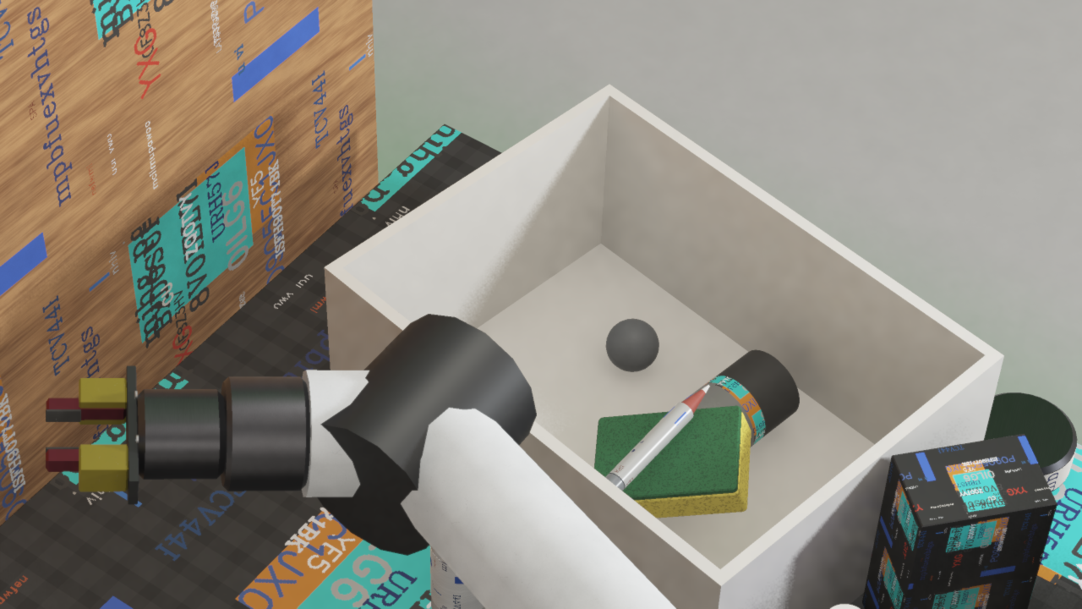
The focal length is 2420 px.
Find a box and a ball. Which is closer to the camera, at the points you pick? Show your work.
Box: at (961, 528), depth ≈ 164.1 cm
Ball: at (632, 345), depth ≈ 191.5 cm
Comparison: 164.1 < 191.5
Closer to the camera: box
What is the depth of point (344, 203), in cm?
224.5
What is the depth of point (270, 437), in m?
1.441
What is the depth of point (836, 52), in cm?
337.3
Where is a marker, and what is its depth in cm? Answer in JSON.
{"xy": [655, 441], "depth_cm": 174.3}
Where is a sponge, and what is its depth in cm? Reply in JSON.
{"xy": [685, 463], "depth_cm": 175.3}
